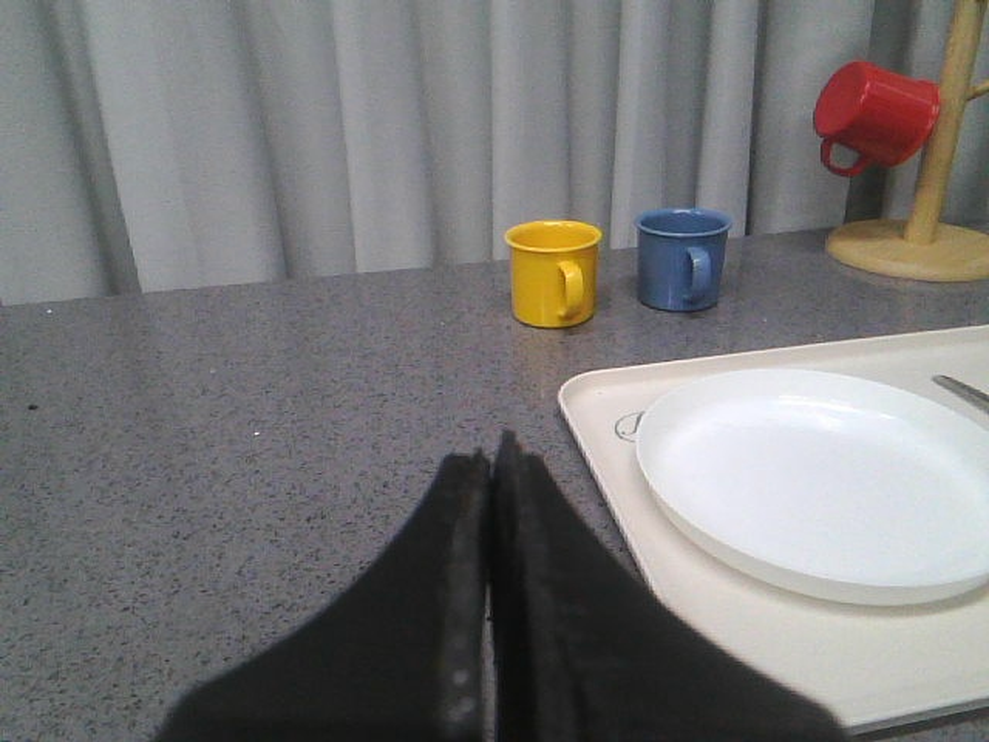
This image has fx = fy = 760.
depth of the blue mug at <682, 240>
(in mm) ~581 mm.
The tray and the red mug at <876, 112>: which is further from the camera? The red mug.
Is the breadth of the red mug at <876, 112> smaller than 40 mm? No.
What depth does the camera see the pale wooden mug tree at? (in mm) ~694 mm.
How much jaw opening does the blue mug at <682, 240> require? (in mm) ~66 mm.
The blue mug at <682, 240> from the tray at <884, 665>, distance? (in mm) ~352 mm.
